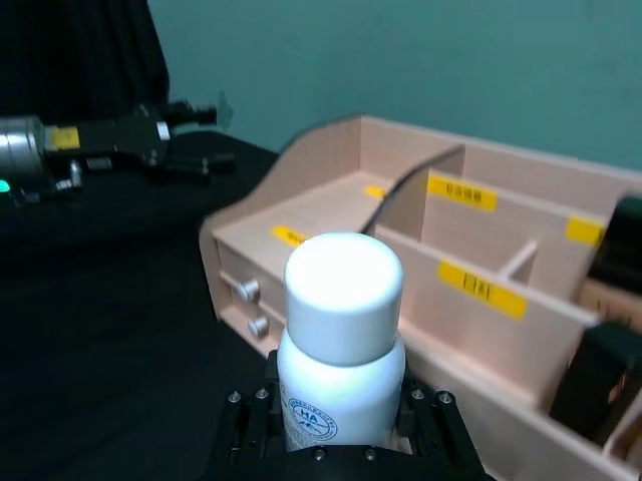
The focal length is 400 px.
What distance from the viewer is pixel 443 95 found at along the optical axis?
1.449 feet

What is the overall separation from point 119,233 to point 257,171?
23.5 cm

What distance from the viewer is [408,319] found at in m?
0.26

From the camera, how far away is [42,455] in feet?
0.79

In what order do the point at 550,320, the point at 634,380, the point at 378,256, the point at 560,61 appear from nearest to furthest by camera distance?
1. the point at 378,256
2. the point at 634,380
3. the point at 550,320
4. the point at 560,61

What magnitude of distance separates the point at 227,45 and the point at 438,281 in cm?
63.9

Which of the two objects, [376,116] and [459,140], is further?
[376,116]

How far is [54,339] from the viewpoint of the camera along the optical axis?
324 mm

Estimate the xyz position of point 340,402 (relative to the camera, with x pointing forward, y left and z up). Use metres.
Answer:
(0.116, -0.006, -0.048)

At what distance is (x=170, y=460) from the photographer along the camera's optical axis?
0.23 m

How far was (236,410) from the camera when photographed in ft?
0.43

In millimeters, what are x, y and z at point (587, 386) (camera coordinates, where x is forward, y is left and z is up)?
(151, -104, -56)

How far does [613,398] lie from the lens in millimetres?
144

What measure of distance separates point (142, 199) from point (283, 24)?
32.8cm

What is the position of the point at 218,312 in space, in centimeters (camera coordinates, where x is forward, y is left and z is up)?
(33.4, 8.5, -6.0)

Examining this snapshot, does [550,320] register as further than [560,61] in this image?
No

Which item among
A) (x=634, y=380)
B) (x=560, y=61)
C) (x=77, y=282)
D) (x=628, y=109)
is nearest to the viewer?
(x=634, y=380)

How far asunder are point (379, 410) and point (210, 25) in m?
0.77

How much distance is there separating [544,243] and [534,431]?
0.12m

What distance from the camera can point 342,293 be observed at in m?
0.11

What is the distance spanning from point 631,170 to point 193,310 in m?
0.40

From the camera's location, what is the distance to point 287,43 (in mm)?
588
